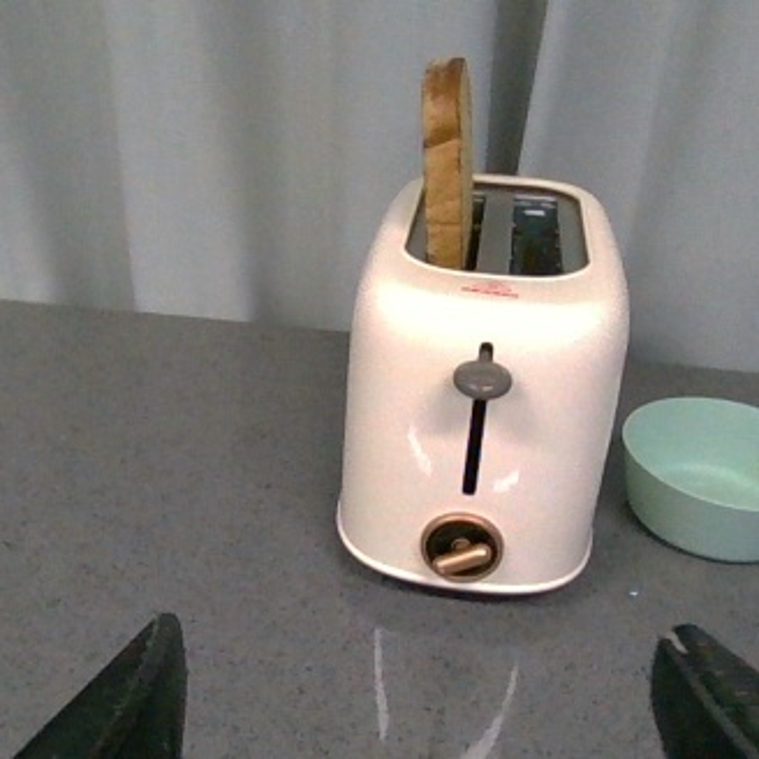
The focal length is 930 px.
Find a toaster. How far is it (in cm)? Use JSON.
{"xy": [484, 364], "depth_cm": 37.5}
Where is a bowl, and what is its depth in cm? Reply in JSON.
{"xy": [732, 480], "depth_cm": 57.5}
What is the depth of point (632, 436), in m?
0.553
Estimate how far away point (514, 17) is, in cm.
60.9
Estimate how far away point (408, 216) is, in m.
0.473
